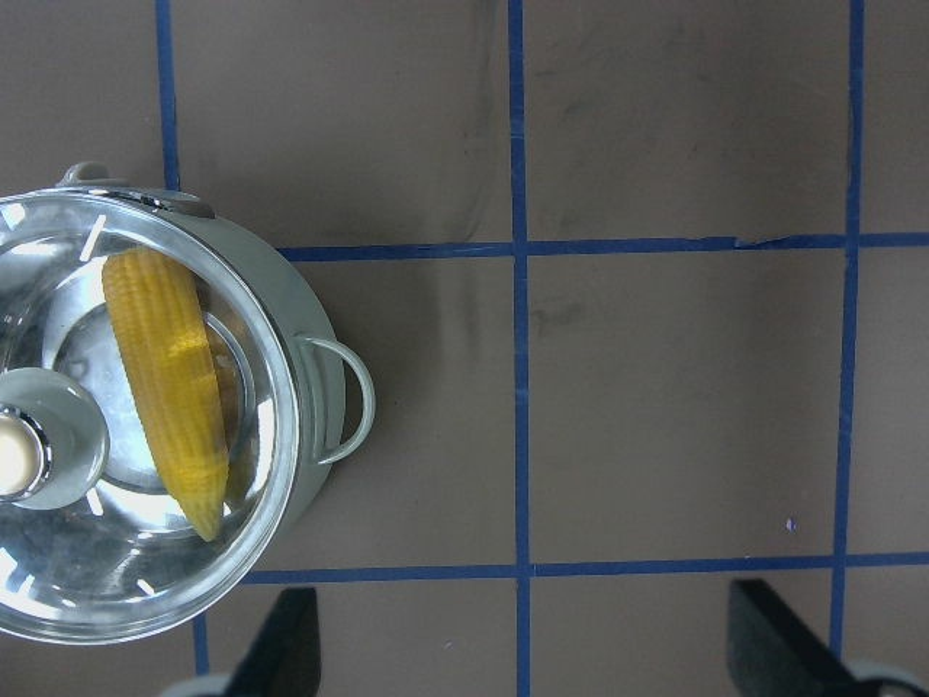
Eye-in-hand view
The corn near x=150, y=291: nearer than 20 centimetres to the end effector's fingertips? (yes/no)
No.
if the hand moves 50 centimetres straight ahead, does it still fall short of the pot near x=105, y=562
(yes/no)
No.
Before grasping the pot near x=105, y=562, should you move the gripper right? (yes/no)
No.
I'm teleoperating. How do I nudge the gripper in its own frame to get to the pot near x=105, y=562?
Left: 22.9 centimetres, down: 9.1 centimetres and forward: 23.3 centimetres.
